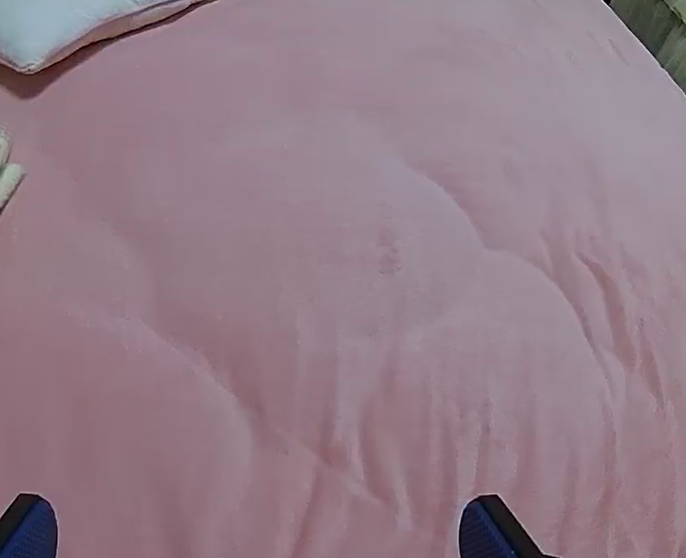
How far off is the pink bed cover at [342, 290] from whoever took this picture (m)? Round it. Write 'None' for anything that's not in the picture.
0.51 metres.
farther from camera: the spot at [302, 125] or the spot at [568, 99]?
The spot at [568, 99].
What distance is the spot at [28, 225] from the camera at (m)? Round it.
0.52 metres.
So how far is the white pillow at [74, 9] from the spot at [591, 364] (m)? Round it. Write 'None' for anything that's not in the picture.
0.86 metres.
